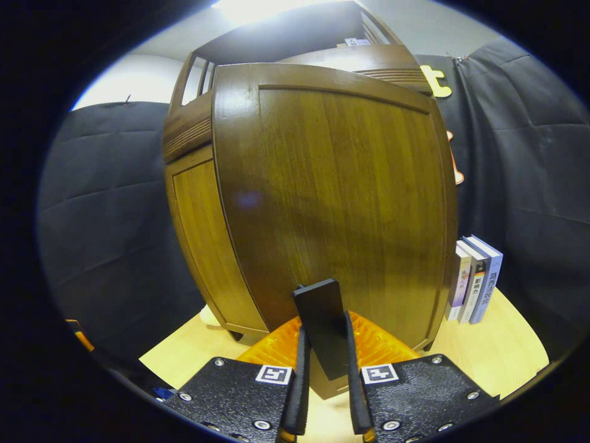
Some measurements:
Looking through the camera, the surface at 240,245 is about 0.114m away.
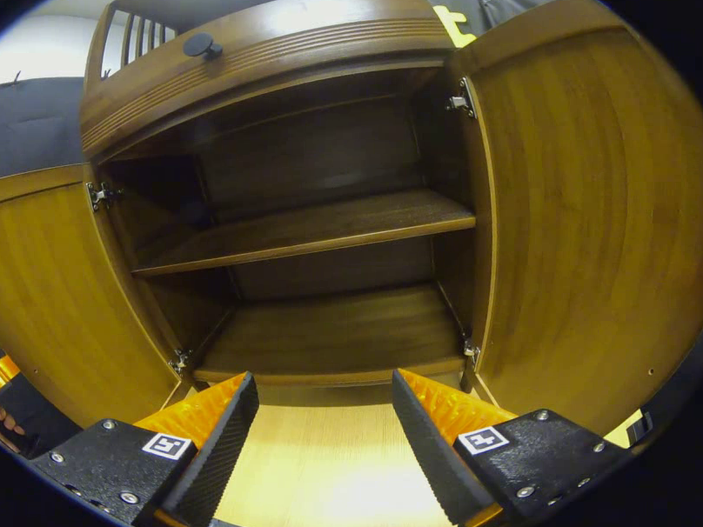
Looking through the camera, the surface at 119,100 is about 0.206m away.
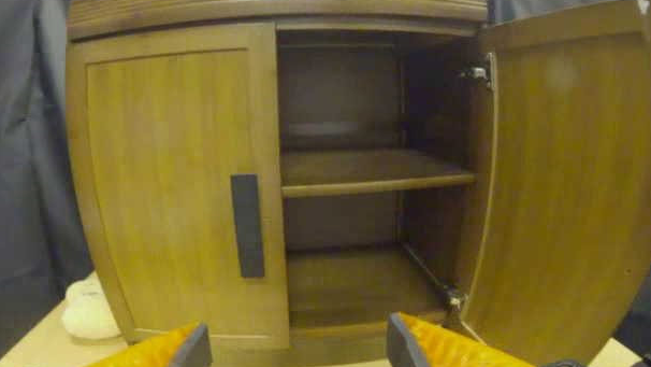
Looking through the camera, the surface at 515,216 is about 0.378m away.
